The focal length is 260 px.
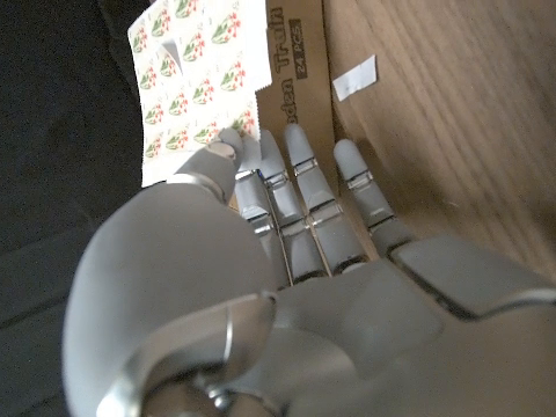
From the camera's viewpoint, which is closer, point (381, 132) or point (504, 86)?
point (504, 86)

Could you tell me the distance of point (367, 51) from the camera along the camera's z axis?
0.152 meters

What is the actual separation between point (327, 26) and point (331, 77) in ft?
0.091

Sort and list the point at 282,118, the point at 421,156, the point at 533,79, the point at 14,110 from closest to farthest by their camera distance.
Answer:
1. the point at 533,79
2. the point at 421,156
3. the point at 282,118
4. the point at 14,110

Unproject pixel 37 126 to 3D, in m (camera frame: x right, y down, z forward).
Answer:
(-0.374, -0.116, 0.399)

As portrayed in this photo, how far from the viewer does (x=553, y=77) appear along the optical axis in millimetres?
94

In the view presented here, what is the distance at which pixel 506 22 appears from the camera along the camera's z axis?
101 mm

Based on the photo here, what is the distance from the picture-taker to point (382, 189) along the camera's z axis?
6.65 inches

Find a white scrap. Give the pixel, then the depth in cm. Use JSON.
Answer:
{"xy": [353, 79], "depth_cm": 16.3}

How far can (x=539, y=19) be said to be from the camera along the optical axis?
9.4cm

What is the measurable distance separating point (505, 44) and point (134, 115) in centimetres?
50.5

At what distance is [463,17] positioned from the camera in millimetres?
111

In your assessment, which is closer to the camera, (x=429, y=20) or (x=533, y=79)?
(x=533, y=79)

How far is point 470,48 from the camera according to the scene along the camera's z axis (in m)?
0.112

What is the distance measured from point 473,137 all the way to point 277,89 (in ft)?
0.355

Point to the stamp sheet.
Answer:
(191, 71)

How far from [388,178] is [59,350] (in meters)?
0.438

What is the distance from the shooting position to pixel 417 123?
139mm

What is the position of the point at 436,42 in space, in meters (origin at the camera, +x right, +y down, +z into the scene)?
(0.073, -0.070, 0.121)

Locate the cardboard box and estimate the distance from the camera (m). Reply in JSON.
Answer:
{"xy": [308, 52], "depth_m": 0.170}
